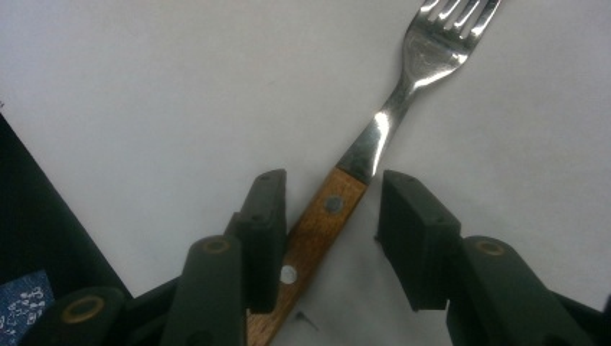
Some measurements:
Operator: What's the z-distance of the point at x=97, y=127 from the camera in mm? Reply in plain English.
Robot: 125mm, roughly.
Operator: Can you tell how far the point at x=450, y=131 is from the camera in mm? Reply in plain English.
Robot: The point at x=450, y=131 sits about 112mm away.
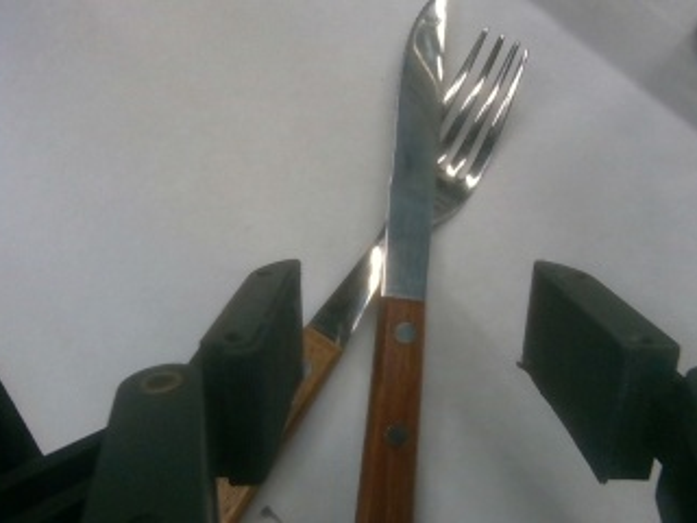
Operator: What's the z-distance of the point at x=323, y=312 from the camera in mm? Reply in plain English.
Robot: 140mm, roughly.
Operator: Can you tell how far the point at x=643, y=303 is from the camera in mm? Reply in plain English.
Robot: The point at x=643, y=303 sits about 135mm away.
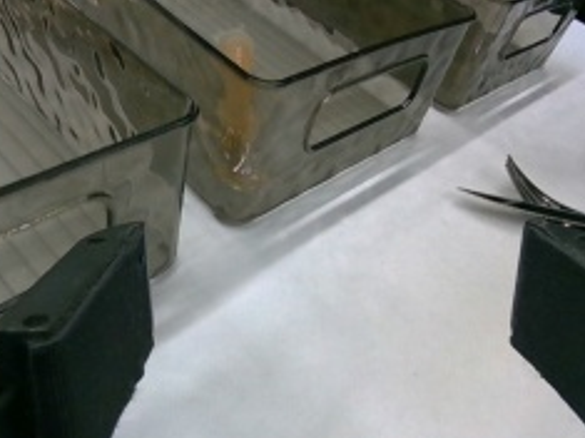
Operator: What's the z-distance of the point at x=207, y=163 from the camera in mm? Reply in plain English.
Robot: 228mm, roughly.
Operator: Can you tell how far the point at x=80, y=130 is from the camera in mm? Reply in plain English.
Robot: The point at x=80, y=130 sits about 234mm away.
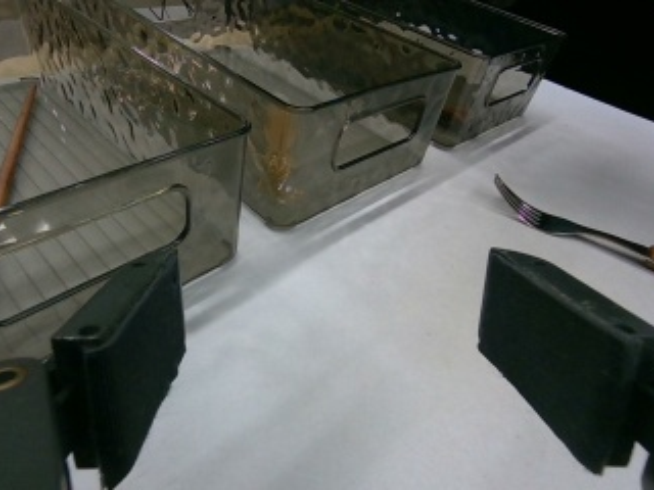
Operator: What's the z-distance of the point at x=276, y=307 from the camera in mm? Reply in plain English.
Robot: 212mm, roughly.
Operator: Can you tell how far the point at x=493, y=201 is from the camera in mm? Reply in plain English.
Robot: The point at x=493, y=201 sits about 321mm away.
